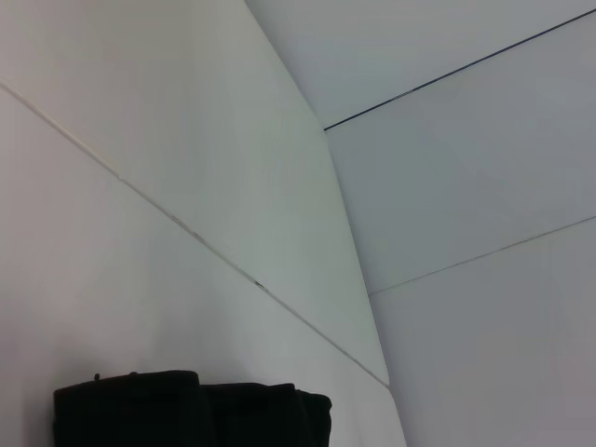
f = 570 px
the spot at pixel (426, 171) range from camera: 41.5 in
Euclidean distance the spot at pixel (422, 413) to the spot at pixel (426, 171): 16.9 in
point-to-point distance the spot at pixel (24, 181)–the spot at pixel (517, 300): 31.1 in
